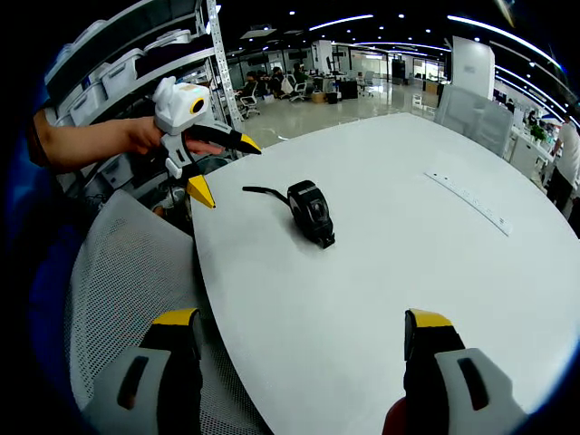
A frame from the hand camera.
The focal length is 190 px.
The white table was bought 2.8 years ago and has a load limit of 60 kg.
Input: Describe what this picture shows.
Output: A wide-angle view of an office shows a white table with a black tape measure and a long white strip on it, while a hand at the left holds a white gripper with yellow-tipped fingers.
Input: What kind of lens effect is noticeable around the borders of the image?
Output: Fisheye distortion with dark corners
Input: Estimate the distance from the camera to the point at (238, 368).
Output: Approx. 19.3 centimetres.
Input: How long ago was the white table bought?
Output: 2.8 years ago
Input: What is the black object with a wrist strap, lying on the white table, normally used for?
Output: Measuring lengths
Input: Which of the point at (259, 361) and the tape measure @ (313, 211) is the camera farther from?
Output: The tape measure @ (313, 211).
